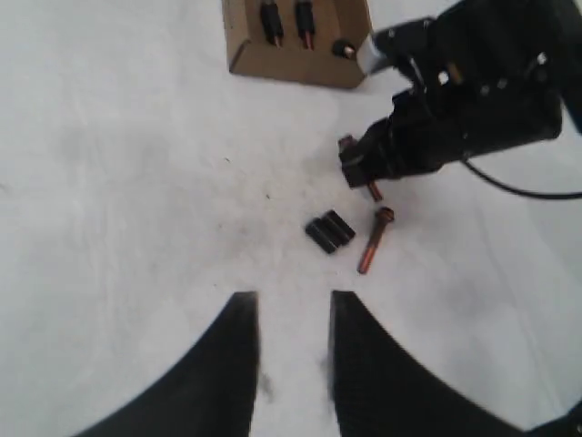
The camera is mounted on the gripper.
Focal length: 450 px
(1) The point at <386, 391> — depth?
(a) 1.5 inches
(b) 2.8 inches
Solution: (b)
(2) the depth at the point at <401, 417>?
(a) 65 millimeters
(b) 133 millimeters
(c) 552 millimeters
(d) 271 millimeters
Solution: (a)
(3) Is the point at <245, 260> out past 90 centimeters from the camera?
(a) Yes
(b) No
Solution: (b)
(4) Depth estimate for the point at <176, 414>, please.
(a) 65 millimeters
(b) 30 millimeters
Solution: (a)
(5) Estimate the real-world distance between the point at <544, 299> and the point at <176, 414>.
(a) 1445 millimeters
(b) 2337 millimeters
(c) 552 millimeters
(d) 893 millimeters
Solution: (c)
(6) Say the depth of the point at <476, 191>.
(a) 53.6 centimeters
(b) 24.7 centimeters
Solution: (a)
